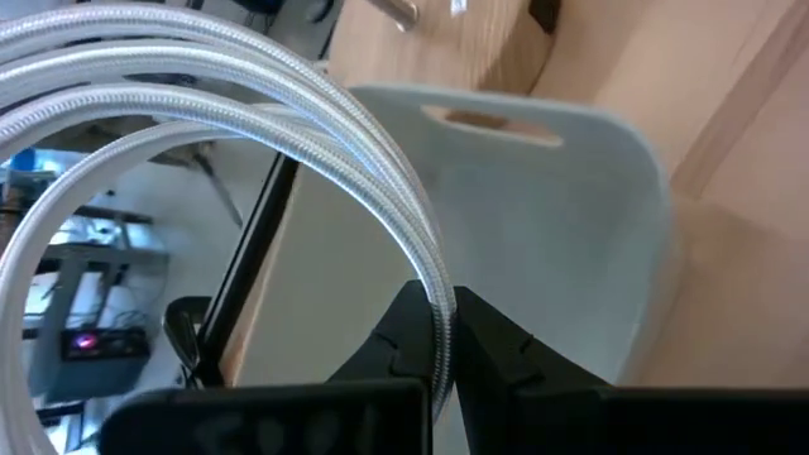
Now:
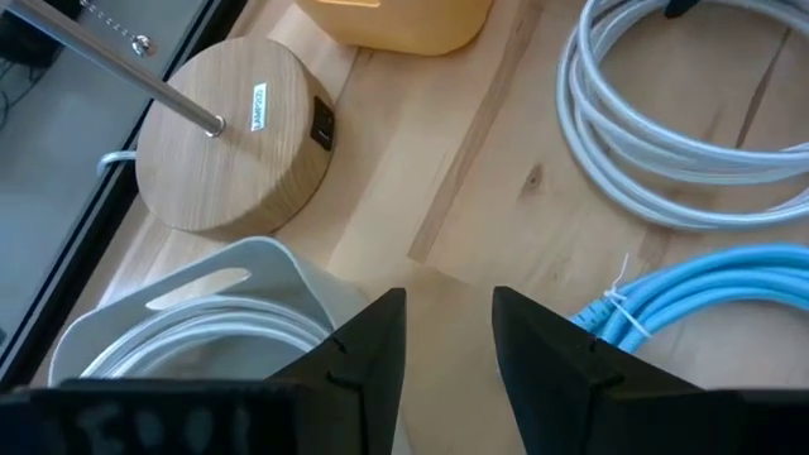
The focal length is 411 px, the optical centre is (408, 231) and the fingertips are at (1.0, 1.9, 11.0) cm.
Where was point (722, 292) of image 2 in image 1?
out of view
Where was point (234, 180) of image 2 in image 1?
[427, 78]
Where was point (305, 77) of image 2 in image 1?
out of view
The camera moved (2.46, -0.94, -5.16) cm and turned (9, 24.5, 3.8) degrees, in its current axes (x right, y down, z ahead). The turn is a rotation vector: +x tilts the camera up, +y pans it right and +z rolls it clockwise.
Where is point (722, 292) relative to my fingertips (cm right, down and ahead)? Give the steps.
Match in image 1: out of view, so can't triangulate
Depth by eye ≈ 17.0 cm
Right of the camera ≈ 13.2 cm
Down from the camera ≈ 2.6 cm
From the fingertips = (right, down, depth) − fingertips = (13.2, 2.6, 17.0) − (1.0, 1.9, 11.0) = (12.2, 0.7, 6.0) cm
Would the fingertips close on that exact spot? no
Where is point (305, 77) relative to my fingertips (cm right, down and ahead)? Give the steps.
Match in image 1: out of view, so can't triangulate
Depth by eye ≈ 25.4 cm
Right of the camera = (x − centre x) × depth ÷ focal length = (305 − 408) × 25.4 ÷ 411 = -6.4 cm
Down from the camera = (y − centre y) × depth ÷ focal length = (77 − 231) × 25.4 ÷ 411 = -9.5 cm
From the fingertips = (right, down, depth) − fingertips = (-6.4, -9.5, 25.4) − (1.0, 1.9, 11.0) = (-7.4, -11.4, 14.4) cm
Would the fingertips close on that exact spot? no
